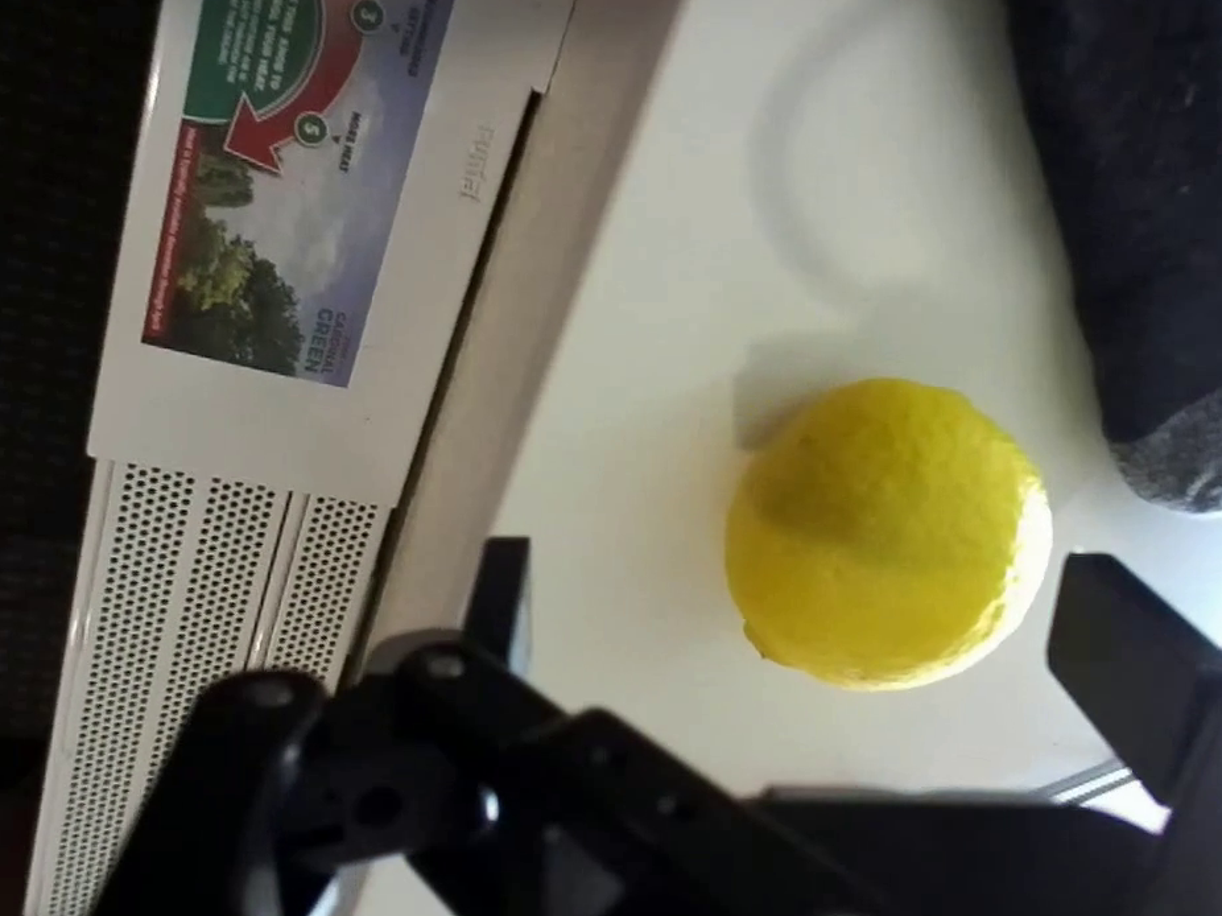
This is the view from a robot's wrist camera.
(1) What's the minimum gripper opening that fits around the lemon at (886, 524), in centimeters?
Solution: Approximately 7.1 cm.
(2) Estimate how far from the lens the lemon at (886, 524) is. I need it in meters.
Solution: About 0.197 m.
